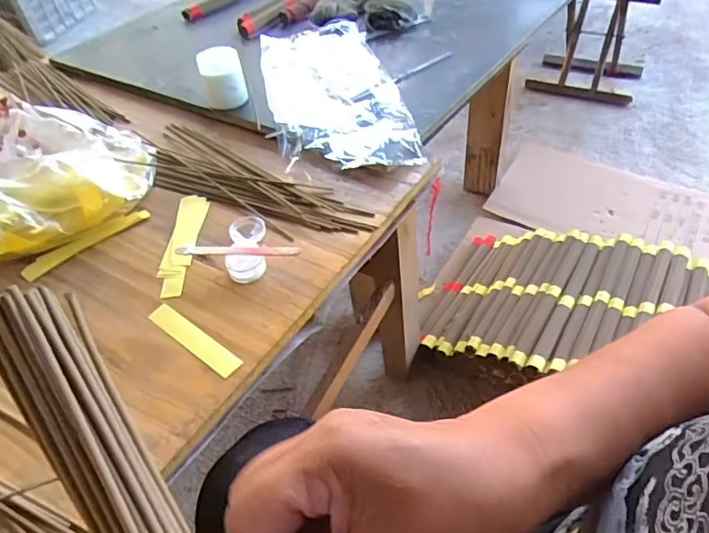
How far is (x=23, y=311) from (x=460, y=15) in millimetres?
896

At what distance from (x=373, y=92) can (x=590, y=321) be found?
457 millimetres

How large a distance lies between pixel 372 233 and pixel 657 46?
5.194 ft

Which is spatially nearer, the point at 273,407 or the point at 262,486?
the point at 262,486

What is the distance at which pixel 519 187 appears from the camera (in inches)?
48.25

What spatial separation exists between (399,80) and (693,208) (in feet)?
2.582

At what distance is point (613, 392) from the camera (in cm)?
23.3

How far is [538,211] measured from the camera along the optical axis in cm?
117.2

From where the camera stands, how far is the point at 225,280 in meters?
0.524

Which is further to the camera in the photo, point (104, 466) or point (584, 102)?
point (584, 102)

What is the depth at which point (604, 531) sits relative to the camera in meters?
0.200

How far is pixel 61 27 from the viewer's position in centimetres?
224.9

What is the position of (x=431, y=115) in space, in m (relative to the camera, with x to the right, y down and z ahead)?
(0.099, -0.194, 0.673)

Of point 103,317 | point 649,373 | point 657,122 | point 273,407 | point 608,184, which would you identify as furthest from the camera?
point 657,122

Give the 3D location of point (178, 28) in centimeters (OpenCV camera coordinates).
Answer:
(-32.8, -44.6, 99.7)

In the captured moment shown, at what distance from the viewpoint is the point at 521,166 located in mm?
1279

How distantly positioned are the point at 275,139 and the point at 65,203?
0.253 m

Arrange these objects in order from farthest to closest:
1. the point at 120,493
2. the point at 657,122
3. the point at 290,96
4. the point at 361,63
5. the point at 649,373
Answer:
1. the point at 657,122
2. the point at 361,63
3. the point at 290,96
4. the point at 649,373
5. the point at 120,493

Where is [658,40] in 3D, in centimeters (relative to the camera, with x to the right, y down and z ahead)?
(99.0, -73.3, 167.2)

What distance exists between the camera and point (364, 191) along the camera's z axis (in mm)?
607

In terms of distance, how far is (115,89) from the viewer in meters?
0.841

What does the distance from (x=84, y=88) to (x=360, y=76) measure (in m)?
0.444

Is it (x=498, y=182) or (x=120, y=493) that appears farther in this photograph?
(x=498, y=182)
